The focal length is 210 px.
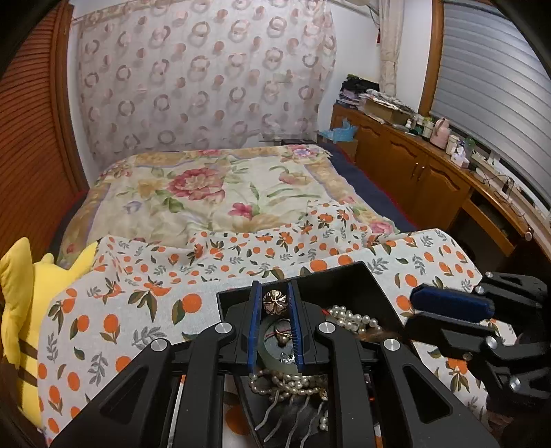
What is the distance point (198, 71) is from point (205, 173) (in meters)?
1.10

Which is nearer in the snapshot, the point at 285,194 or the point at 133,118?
the point at 285,194

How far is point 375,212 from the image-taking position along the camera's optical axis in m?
0.83

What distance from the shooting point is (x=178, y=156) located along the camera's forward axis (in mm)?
1051

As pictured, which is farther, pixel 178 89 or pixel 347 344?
pixel 178 89

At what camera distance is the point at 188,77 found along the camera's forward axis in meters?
1.25

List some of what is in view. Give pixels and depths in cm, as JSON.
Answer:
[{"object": "gold flower brooch", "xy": [274, 302], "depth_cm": 12.7}, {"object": "comb", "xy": [299, 415], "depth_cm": 12.3}]

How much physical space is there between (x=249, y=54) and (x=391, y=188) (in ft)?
5.20

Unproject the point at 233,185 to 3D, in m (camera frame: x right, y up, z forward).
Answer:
(-0.180, 0.212, 0.883)

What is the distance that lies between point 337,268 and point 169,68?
6.149ft

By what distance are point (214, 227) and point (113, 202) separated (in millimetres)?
469

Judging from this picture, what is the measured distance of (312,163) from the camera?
43.68 inches

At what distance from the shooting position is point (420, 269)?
25.2 centimetres

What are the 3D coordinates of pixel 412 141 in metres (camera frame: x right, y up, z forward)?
(0.944, 0.646, 1.134)

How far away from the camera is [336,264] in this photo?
0.813 ft

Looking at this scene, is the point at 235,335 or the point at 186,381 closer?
the point at 186,381

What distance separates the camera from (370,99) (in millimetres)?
1358

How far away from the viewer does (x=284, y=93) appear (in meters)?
1.60
